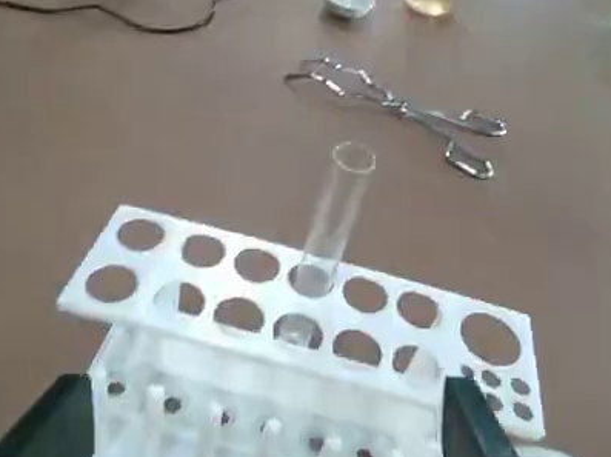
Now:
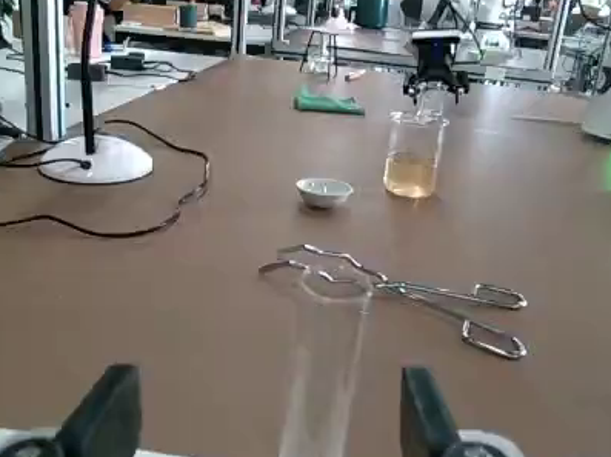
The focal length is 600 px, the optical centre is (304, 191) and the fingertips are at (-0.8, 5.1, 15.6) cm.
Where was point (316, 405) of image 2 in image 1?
[334, 214]
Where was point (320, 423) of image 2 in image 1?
[335, 226]
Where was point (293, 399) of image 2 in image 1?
[320, 208]
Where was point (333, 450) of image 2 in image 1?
[340, 246]
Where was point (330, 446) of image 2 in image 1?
[338, 244]
